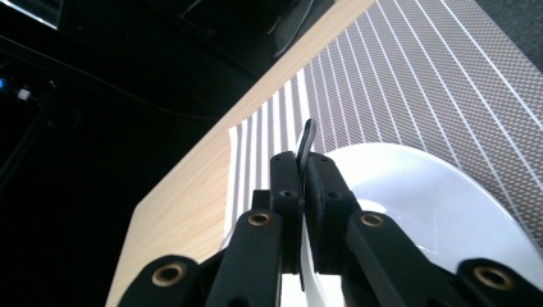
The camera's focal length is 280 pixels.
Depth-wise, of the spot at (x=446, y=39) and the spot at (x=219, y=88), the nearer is the spot at (x=446, y=39).
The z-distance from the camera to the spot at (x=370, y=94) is 231 millimetres.
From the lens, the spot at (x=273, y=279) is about 51 millimetres away.
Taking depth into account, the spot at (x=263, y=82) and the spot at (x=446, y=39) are 256 millimetres apart.
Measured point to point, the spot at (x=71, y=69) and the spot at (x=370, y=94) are 1505 millimetres apart.
